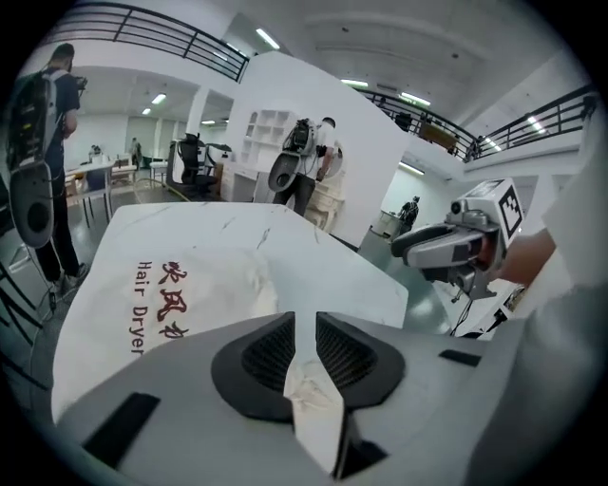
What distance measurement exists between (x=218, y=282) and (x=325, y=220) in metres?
2.134

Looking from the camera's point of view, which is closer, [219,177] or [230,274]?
[230,274]

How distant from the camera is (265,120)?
2.220 m

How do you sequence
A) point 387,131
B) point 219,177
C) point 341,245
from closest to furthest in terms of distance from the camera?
point 341,245 < point 387,131 < point 219,177

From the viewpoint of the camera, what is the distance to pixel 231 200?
2.602 meters

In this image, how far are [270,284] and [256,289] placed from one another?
0.021m

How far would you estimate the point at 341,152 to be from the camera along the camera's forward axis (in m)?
2.116

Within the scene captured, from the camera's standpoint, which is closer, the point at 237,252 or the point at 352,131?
the point at 237,252

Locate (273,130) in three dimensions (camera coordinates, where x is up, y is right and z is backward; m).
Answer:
(2.052, -0.591, -2.201)

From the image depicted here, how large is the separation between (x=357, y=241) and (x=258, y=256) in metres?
2.490

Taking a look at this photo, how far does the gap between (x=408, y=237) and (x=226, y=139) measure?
4255 mm

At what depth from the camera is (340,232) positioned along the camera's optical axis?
100.26 inches

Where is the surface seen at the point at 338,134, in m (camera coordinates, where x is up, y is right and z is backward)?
(1.813, 0.555, -2.036)

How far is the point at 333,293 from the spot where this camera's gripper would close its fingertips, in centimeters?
21.2

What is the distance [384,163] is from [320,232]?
2149 mm

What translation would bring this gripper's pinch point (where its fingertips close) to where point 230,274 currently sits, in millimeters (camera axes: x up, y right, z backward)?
(15, -97, -47)

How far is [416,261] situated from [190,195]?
3192mm

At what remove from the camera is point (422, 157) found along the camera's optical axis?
2.709m

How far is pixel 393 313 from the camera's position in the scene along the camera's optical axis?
301 millimetres

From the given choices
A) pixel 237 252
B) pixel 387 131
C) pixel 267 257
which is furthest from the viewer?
pixel 387 131

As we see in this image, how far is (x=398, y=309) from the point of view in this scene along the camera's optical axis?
0.319 metres

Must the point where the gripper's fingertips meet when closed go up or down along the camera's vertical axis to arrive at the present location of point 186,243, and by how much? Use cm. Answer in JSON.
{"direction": "up", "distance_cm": 5.1}

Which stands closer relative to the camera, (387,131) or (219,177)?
(387,131)

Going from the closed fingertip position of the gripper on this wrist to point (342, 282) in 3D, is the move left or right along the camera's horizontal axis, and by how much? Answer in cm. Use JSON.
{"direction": "right", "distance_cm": 8.6}

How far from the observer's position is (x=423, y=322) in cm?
142.3

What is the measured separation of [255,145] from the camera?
2.462 metres

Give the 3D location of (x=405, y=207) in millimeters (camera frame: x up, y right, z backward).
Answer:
(1099, 3123, -3905)
